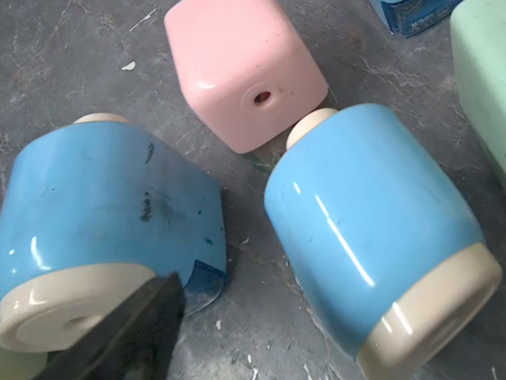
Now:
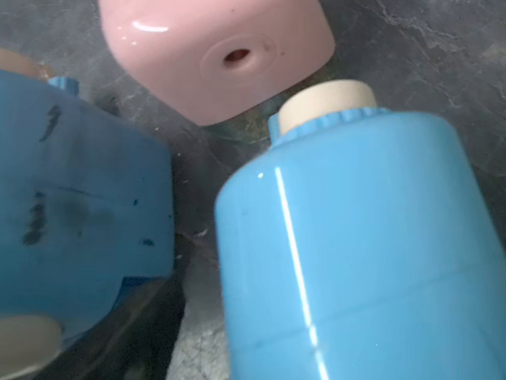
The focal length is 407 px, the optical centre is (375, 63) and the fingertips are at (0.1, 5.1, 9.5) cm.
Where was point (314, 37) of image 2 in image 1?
[312, 81]
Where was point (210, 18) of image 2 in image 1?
[244, 73]
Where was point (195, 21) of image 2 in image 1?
[235, 76]
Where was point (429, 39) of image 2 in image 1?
[401, 80]
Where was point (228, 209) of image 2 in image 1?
[271, 187]
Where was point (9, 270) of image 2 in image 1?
[134, 234]
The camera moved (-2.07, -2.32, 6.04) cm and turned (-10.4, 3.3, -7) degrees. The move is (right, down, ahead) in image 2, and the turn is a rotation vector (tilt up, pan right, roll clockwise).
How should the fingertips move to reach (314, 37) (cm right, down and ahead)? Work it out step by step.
Match in image 1: (312, 81)
Lens distortion: small, but non-square pixels can throw off triangulation
Depth ≈ 12.9 cm
Right of the camera = (x − centre x) × depth ÷ focal length = (314 − 375) × 12.9 ÷ 407 = -1.9 cm
Down from the camera = (y − centre y) × depth ÷ focal length = (37 − 63) × 12.9 ÷ 407 = -0.8 cm
From the fingertips = (right, down, depth) − fingertips = (-1.9, -0.8, 12.9) − (0.1, 5.1, 9.5) = (-2.0, -5.9, 3.4) cm
If I closed now, would that point be between the fingertips? no
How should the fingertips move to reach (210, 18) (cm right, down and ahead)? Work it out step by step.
Match in image 1: (244, 73)
Lens distortion: small, but non-square pixels can throw off triangulation
Depth ≈ 10.3 cm
Right of the camera = (x − centre x) × depth ÷ focal length = (210 − 375) × 10.3 ÷ 407 = -4.2 cm
Down from the camera = (y − centre y) × depth ÷ focal length = (18 − 63) × 10.3 ÷ 407 = -1.1 cm
From the fingertips = (right, down, depth) − fingertips = (-4.2, -1.1, 10.3) − (0.1, 5.1, 9.5) = (-4.3, -6.2, 0.8) cm
If I closed now, would that point be between the fingertips? no
